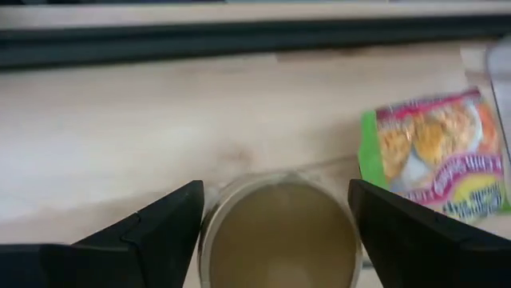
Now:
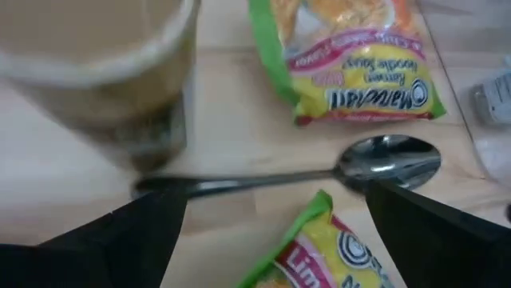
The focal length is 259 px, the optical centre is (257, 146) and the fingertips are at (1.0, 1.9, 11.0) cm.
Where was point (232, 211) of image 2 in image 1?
out of view
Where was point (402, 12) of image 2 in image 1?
[487, 122]
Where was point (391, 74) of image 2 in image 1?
[480, 205]
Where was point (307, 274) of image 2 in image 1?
out of view
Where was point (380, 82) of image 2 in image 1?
[471, 217]
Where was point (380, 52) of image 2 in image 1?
[472, 184]
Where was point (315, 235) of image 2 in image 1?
out of view
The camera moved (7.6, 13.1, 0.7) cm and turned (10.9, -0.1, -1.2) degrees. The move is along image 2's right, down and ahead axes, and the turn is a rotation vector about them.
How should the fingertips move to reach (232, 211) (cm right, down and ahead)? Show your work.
Same point in image 1: out of view, so can't triangulate
Estimated depth ≈ 16.4 cm
Right of the camera = (x − centre x) × depth / focal length = (232 − 257) × 16.4 / 259 = -1.6 cm
Down from the camera = (y − centre y) × depth / focal length = (211 − 146) × 16.4 / 259 = 4.1 cm
From the fingertips = (right, down, depth) − fingertips = (-1.6, 4.1, 16.4) − (1.0, 1.9, 11.0) = (-2.6, 2.2, 5.4) cm
Would the fingertips close on that exact spot? no
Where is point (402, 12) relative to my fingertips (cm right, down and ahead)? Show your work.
Same point in image 1: (487, 122)
Lens distortion: small
Corrected for the turn = (487, 122) rotated by (-10.9, 0.1, 1.2) degrees = (488, 176)
Parallax in y = 176 − 12 = 164 px
Pixels from centre = 176 − 146 = 30 px
Depth = (focal length × move down − pixels from centre × move ahead) / parallax = (259 × 13.1 − 30 × 0.7) / 164 = (3392.9 − 21) / 164 = 3371.9 / 164 = 20.6 cm
Right of the camera ≈ 11.7 cm
Down from the camera ≈ -10.8 cm
From the fingertips = (right, down, depth) − fingertips = (11.7, -10.8, 20.6) − (1.0, 1.9, 11.0) = (10.7, -12.7, 9.6) cm
Would the fingertips close on that exact spot? no
